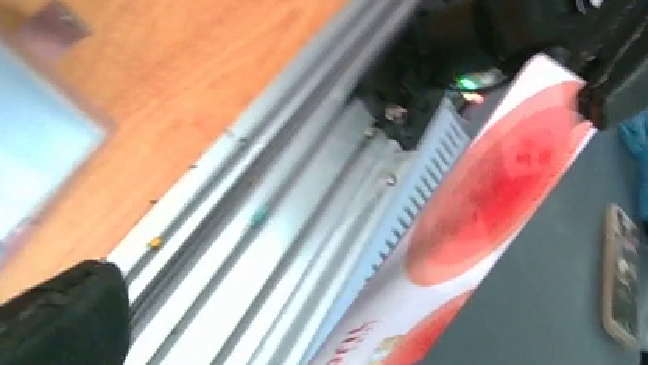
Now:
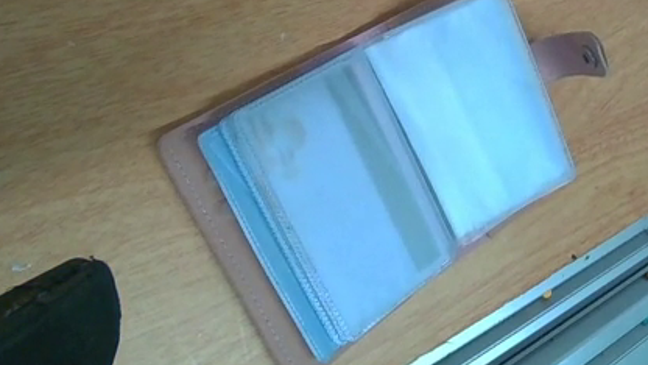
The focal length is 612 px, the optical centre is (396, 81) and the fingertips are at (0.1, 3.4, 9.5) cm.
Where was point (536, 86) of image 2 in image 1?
[26, 72]
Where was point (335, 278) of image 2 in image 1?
out of view
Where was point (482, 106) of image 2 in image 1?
out of view
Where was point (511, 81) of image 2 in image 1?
out of view
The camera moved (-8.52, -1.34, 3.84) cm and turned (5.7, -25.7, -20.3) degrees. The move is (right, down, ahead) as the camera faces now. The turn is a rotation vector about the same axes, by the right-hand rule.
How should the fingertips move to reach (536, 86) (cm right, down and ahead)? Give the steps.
Same point in image 1: (26, 72)
Lens distortion: small
With the camera's turn undone = (26, 72) rotated by (-5.7, 25.7, 20.3) degrees = (345, 64)
Parallax in x = 345 - 536 = -191 px
Pixels from centre = 345 - 396 = -51 px
Depth = (focal length × move right - pixels from centre × move ahead) / parallax = (612 × (-8.52) - (-51) × 3.84) / (-191) = (-5214.24 - (-195.84)) / (-191) = -5018.4 / (-191) = 26.3 cm
Right of the camera = (x - centre x) × depth / focal length = (536 - 396) × 26.3 / 612 = 6.0 cm
Down from the camera = (y - centre y) × depth / focal length = (86 - 81) × 26.3 / 612 = 0.2 cm
Offset = (right, down, depth) - fingertips = (6.0, 0.2, 26.3) - (0.1, 3.4, 9.5) = (5.9, -3.2, 16.8) cm
Between the fingers? no
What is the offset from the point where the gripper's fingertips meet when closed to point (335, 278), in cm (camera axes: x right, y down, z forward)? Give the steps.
Same point in image 1: out of view, so can't triangulate
Depth ≈ 22.1 cm
Right of the camera = (x - centre x) × depth / focal length = (335 - 396) × 22.1 / 612 = -2.2 cm
Down from the camera = (y - centre y) × depth / focal length = (278 - 81) × 22.1 / 612 = 7.1 cm
Offset = (right, down, depth) - fingertips = (-2.2, 7.1, 22.1) - (0.1, 3.4, 9.5) = (-2.3, 3.7, 12.6) cm
Between the fingers? no
